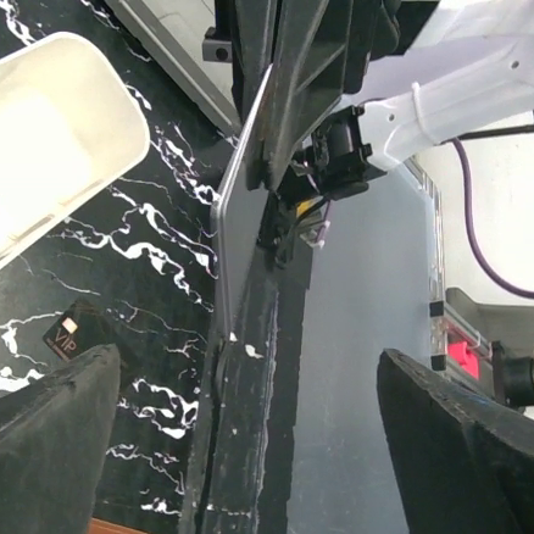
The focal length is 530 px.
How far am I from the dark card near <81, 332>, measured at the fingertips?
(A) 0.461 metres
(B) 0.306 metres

B

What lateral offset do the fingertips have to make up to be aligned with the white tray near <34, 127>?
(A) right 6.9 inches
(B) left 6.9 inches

B

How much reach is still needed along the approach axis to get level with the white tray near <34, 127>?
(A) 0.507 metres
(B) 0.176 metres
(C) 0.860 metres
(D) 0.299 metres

D

